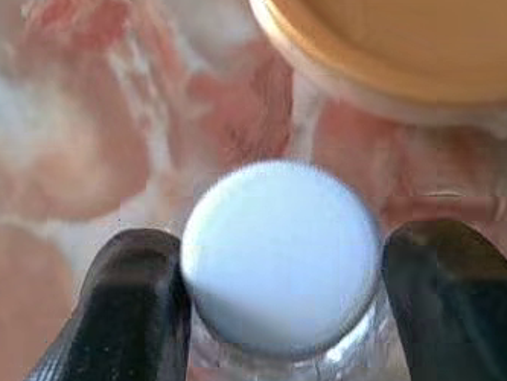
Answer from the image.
**Question:** Is the white cap's width bigger than 5 cm?
1. Yes
2. No
**Answer:** 2. No

